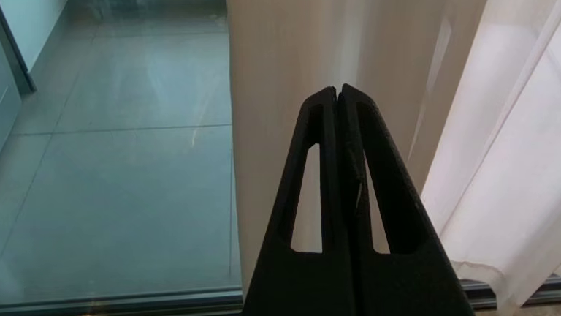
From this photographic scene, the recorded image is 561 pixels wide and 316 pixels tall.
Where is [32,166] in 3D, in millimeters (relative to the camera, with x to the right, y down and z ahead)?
(-565, 17, 1104)

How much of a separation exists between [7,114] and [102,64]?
29.7 cm

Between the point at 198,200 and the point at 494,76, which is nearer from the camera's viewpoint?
the point at 494,76

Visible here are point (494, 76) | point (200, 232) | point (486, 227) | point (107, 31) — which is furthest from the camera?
point (107, 31)

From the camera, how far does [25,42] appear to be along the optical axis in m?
1.20

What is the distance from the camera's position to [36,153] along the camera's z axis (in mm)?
1126

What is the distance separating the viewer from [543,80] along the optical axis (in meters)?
0.50

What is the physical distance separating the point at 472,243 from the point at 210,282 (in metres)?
0.49

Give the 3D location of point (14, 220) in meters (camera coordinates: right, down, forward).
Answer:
(-0.551, 0.128, 1.014)

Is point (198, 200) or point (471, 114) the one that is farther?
point (198, 200)

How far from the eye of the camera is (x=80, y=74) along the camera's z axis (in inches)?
51.45

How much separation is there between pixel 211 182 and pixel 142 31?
620 mm

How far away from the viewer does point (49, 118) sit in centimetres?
119.9

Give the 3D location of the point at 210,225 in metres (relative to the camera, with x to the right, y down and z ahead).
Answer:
(-0.146, 0.140, 1.019)

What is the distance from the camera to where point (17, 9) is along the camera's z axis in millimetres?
1157

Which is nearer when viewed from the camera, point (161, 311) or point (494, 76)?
point (494, 76)

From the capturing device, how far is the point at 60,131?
117.3cm

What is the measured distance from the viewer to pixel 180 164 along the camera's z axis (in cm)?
111.7

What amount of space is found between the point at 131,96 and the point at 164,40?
25.0 centimetres

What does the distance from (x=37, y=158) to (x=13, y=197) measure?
0.11 m

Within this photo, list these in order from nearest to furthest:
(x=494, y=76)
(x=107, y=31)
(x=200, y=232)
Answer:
1. (x=494, y=76)
2. (x=200, y=232)
3. (x=107, y=31)

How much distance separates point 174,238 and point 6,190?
396 mm

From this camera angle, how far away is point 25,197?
104.9 cm
